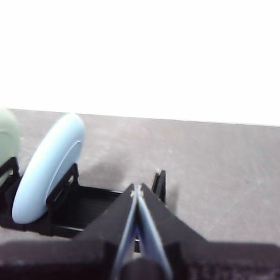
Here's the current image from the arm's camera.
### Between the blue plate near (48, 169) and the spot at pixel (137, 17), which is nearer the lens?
The blue plate near (48, 169).

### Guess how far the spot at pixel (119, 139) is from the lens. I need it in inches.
Approx. 28.6 inches.

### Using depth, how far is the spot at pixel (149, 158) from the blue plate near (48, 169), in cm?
Approx. 31.7 centimeters.

